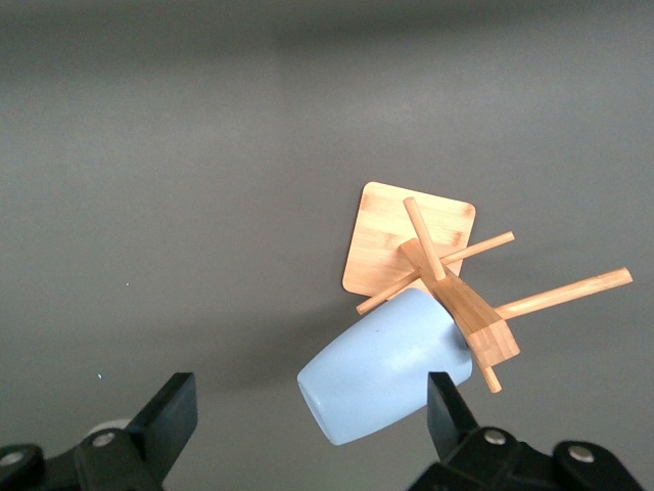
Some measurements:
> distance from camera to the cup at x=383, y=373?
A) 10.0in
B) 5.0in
A
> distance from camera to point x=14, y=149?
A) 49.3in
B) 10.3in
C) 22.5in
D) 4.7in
C
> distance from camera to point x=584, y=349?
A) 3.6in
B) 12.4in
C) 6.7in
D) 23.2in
D
